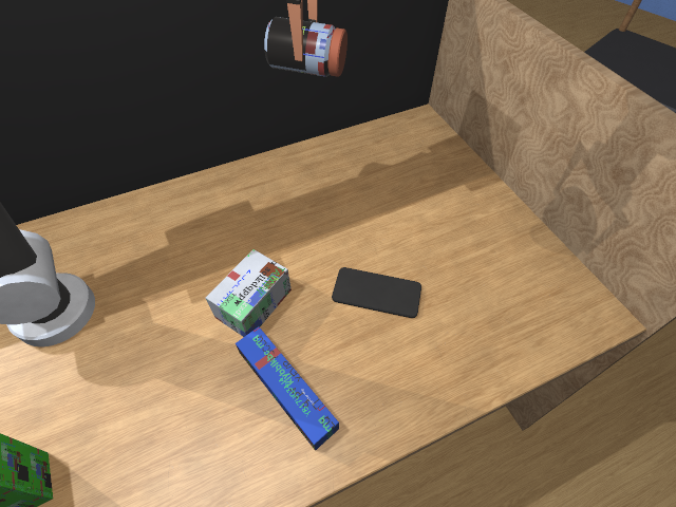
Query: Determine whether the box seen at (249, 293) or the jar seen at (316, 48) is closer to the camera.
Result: jar
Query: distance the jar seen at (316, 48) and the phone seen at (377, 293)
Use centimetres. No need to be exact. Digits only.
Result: 42
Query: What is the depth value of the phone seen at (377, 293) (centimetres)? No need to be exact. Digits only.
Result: 80
